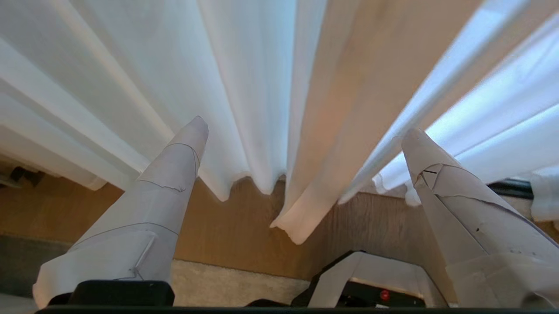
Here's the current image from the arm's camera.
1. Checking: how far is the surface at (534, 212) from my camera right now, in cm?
117.7
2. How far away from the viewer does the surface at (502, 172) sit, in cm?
76.7
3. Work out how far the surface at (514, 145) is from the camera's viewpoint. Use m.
0.683
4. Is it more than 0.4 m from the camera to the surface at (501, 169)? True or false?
true
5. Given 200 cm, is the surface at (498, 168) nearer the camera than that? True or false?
true
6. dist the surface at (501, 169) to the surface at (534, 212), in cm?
65.9
